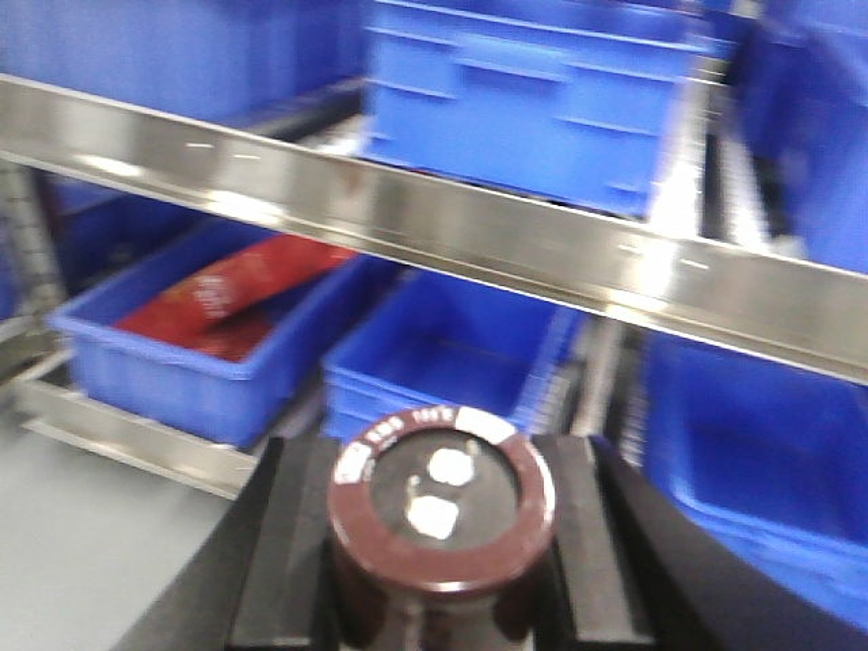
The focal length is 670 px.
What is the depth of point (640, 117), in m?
0.636
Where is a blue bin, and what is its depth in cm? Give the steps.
Location: (540, 98)
Opposite edges: (371, 56), (670, 116)
Size in pixels = √((670 − 371)² + (116 − 56)²) = 305 px
True size ≈ 30.0 cm
Depth = focal length × true size / size in pixels = 670 × 30.0 / 305 = 65.9 cm
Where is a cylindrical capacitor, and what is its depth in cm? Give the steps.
Location: (441, 494)
Opposite edges: (332, 528), (552, 528)
Size in pixels = 552 − 332 = 220 px
True size ≈ 2.8 cm
Depth = focal length × true size / size in pixels = 670 × 2.8 / 220 = 8.5 cm
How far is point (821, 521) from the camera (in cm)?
109.3
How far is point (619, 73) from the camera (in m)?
0.624
